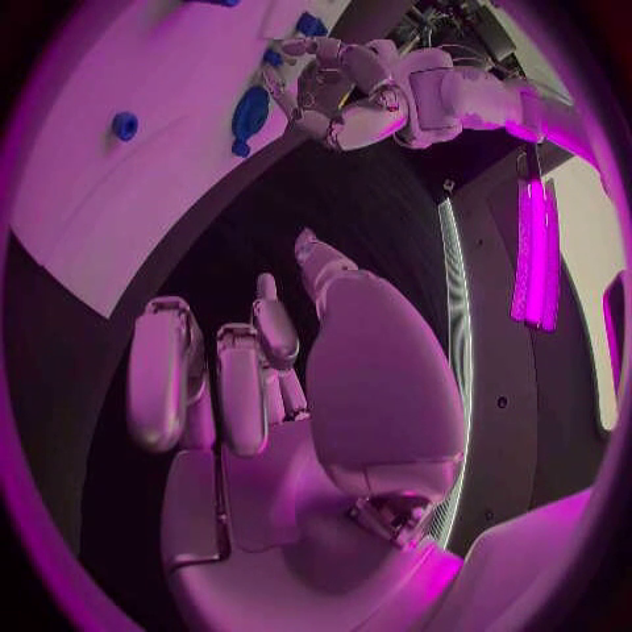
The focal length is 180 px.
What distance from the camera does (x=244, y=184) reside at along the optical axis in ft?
1.02

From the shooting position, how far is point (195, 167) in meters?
0.15

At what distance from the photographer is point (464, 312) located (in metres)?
1.58

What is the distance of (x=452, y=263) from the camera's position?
6.151 ft

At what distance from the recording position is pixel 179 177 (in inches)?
5.21

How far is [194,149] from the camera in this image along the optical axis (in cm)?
12.7

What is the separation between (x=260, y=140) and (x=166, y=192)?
7.27 inches

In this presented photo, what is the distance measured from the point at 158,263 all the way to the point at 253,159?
23.7 centimetres

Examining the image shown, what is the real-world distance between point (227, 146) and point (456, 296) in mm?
2418

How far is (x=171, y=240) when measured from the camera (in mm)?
189

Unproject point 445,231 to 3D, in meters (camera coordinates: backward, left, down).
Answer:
(-2.090, -1.983, -0.997)

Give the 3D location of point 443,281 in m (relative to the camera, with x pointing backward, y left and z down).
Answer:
(-1.789, -1.579, -0.323)

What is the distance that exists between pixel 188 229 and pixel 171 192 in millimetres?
96

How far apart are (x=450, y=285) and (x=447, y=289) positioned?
75 millimetres

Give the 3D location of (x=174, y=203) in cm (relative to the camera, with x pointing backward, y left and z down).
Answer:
(-14.8, 15.6, -10.0)

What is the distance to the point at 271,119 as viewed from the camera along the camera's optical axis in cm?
21.6

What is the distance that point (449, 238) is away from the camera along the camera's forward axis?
1989 millimetres

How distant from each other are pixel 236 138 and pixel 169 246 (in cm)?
14.7
